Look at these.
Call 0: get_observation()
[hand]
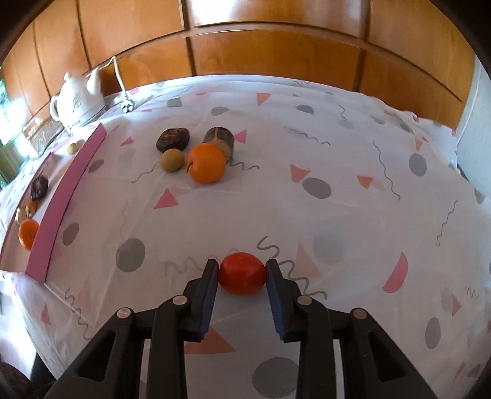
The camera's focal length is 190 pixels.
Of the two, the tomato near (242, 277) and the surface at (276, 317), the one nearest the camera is the surface at (276, 317).
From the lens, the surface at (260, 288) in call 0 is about 11 centimeters away.
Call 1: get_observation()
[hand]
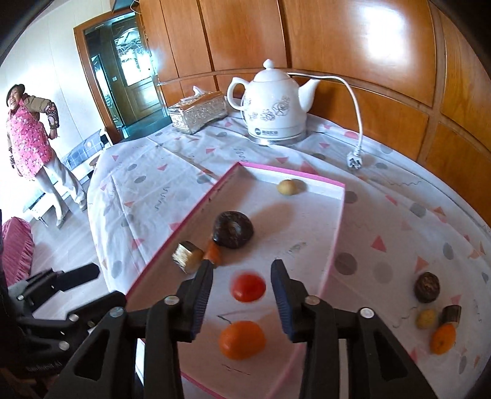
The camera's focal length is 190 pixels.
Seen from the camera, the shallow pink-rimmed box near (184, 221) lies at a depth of 25 centimeters.
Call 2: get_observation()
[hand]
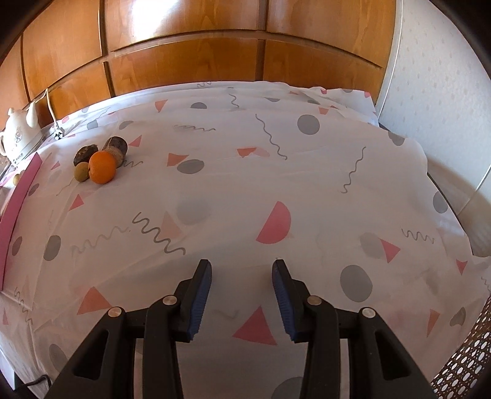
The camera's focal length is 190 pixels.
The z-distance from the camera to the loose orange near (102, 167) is 16 centimeters.
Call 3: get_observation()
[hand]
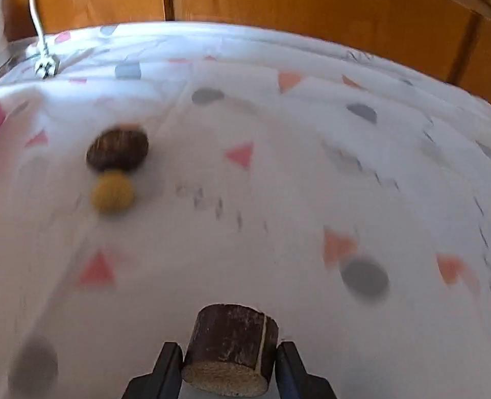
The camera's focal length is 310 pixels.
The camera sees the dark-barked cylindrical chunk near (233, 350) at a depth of 10 centimeters.
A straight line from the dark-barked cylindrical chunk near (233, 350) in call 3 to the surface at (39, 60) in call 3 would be 43 centimeters long.
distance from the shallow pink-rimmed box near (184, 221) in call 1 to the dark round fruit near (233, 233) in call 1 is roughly 7 centimeters
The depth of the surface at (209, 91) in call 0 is 33 centimeters.
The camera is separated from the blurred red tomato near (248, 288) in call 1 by 16 centimeters.
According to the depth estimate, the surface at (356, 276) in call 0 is 12 centimeters from the camera.
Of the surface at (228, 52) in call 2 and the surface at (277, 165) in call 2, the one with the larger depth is the surface at (228, 52) in call 2.
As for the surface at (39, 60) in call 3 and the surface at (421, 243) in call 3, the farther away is the surface at (39, 60) in call 3.
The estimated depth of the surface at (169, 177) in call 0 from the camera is 19 centimeters.
